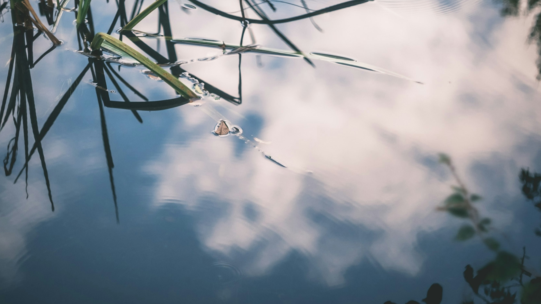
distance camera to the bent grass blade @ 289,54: 27.4 inches
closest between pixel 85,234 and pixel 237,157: pixel 85,234
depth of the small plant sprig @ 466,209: 21.4 inches
